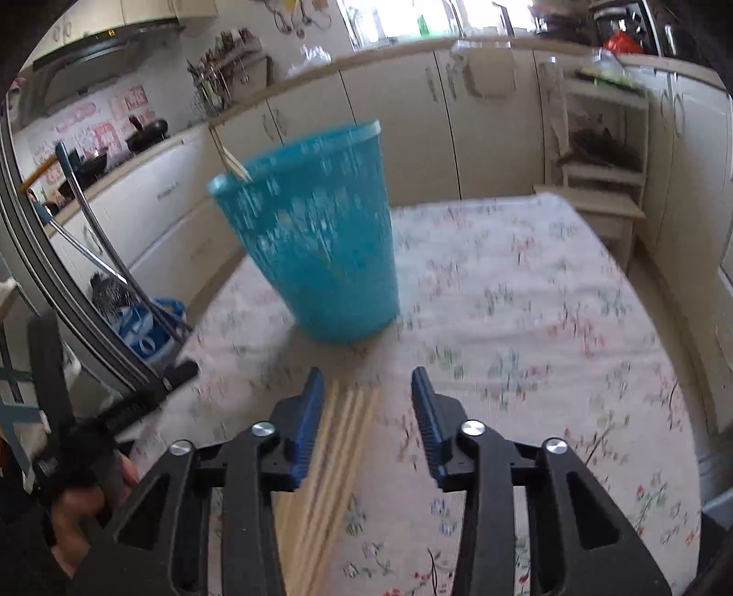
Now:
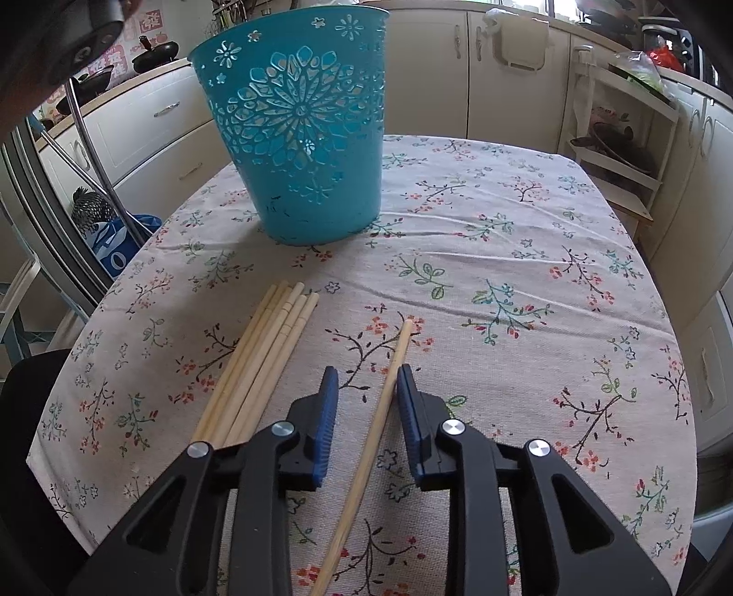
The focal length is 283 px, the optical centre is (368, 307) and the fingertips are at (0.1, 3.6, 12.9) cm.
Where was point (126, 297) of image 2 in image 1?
[186, 400]
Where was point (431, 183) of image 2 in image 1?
[438, 263]
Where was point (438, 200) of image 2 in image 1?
[447, 281]
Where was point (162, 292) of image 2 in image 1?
[221, 395]
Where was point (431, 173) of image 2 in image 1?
[436, 251]
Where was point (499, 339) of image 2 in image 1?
[510, 404]
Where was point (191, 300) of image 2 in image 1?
[252, 403]
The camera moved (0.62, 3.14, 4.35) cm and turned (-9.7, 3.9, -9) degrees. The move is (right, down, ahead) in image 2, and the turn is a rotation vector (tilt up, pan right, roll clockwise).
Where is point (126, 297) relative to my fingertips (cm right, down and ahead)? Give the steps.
Match in image 1: (186, 400)
Lens distortion: too large to triangulate
Depth by eye ≈ 19.0 cm
Right of the camera ≈ -22.5 cm
Down from the camera ≈ -0.9 cm
Offset = (right, down, depth) - fingertips = (-22.5, -0.9, 19.0) - (0.1, 3.6, 12.9) = (-22.6, -4.5, 6.1) cm
Between the fingers? no
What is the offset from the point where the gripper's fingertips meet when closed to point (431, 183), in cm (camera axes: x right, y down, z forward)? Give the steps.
Match in image 1: (438, 263)
Lens distortion: too large to triangulate
Depth by eye ≈ 24.5 cm
Right of the camera ≈ 6.0 cm
Down from the camera ≈ -11.7 cm
Offset = (right, down, depth) - fingertips = (6.0, -11.7, 24.5) - (0.1, 3.6, 12.9) = (5.9, -15.3, 11.6) cm
Between the fingers? no
